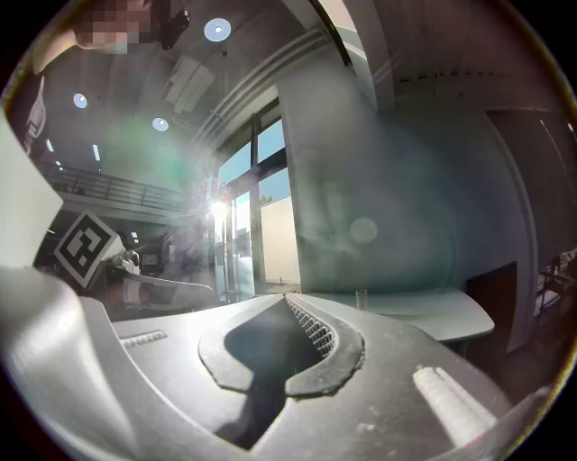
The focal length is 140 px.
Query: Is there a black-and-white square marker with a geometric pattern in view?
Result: Yes, a black-and-white square marker is visible on the left side.
Query: From the camera, how far is the point at (217, 266)? Report lengths in feet.
Result: 9.0 ft from the camera.
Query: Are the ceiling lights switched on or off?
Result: Switched on
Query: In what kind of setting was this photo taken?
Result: A large indoor space with a high ceiling
Query: How far is the point @ (361, 300) located from the point at (217, 266)? Report lengths in feet.
Result: My estimate is 9.6 ft.
